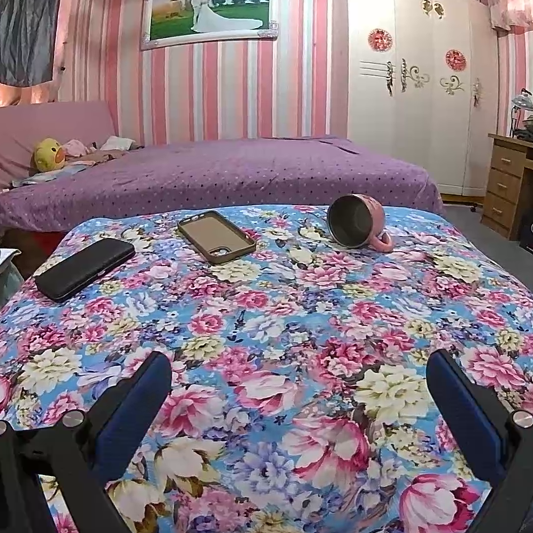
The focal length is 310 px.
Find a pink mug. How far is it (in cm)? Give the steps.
Position in the image: (357, 218)
Edge pixels: (331, 234), (385, 218)
Apparent size = √((385 − 331)² + (234 − 218)²) = 56 px
True size ≈ 8.5 cm
Distance from the camera = focal length × true size / apparent size = 310 × 8.5 / 56 = 47.1 cm
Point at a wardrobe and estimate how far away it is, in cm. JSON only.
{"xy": [416, 49], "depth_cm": 204.1}
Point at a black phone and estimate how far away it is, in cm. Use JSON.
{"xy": [68, 277], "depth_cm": 33.2}
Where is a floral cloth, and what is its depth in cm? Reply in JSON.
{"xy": [298, 461], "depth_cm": 16.8}
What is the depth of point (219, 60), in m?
2.43
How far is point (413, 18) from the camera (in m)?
1.90
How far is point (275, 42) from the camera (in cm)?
241.7
